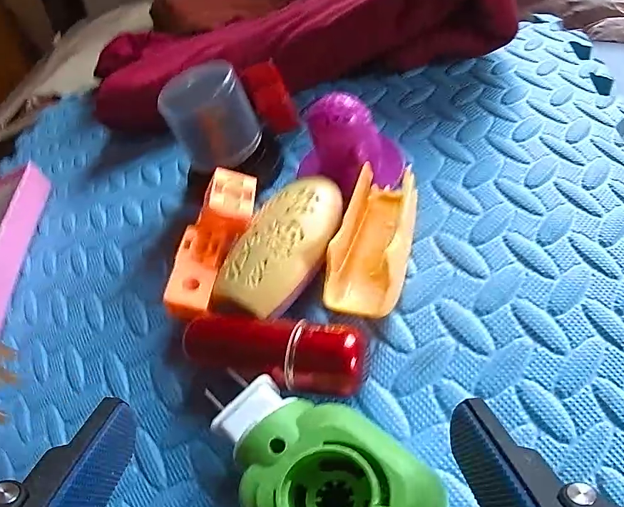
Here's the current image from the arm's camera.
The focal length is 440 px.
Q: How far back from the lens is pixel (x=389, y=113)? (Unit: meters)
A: 0.251 m, roughly.
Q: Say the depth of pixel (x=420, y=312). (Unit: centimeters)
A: Approximately 17.3 cm.
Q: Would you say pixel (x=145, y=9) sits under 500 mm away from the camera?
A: No
